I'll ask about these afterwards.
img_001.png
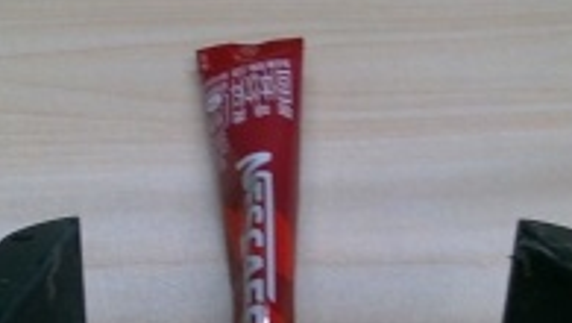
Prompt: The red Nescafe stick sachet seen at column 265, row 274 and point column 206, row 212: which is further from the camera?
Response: Point column 206, row 212

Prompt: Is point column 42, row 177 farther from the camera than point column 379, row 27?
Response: Nope

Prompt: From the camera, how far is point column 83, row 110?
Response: Approximately 6.1 inches

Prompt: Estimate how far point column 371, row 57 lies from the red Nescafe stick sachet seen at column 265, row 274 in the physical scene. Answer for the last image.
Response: Approximately 3.1 inches

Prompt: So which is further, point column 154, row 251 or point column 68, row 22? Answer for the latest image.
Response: Point column 68, row 22

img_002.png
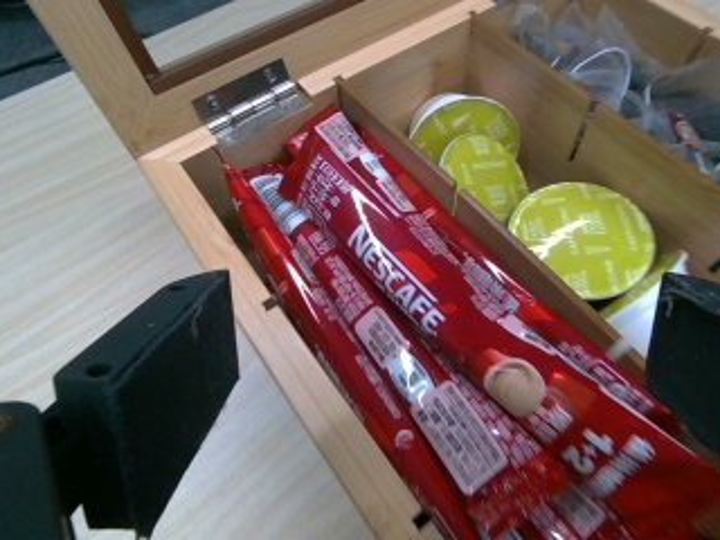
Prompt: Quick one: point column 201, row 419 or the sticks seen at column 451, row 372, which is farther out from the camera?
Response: The sticks seen at column 451, row 372

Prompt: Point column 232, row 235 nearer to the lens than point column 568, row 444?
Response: Nope

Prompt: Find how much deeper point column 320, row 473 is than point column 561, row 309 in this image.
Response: Approximately 1.9 inches

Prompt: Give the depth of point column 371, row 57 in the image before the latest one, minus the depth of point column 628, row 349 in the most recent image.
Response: 1.9 inches

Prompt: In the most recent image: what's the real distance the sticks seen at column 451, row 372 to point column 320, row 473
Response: Approximately 3.4 inches

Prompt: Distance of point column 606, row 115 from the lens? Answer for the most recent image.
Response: Approximately 6.8 inches

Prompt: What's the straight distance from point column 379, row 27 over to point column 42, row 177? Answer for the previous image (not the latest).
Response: Approximately 3.9 inches

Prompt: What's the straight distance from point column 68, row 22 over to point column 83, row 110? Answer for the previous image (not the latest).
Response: Approximately 1.2 inches

